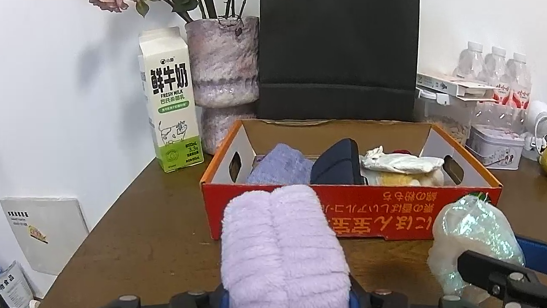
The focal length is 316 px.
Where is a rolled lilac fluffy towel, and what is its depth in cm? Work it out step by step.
Position in the image: (284, 270)
Edges: (221, 280), (348, 271)
Apparent size = sqrt((348 - 221)^2 + (280 - 271)^2) = 127 px
Physical size ≈ 5.1 cm
Distance from the camera = focal length * physical size / apparent size = 316 * 5.1 / 127 = 12.7 cm
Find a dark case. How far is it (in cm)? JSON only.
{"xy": [337, 167], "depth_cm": 35.4}
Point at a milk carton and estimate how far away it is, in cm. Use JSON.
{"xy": [170, 100], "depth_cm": 44.1}
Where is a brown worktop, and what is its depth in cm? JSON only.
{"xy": [153, 232], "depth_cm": 35.1}
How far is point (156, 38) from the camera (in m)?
0.408
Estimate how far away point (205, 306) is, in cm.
10.2
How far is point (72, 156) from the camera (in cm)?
66.3
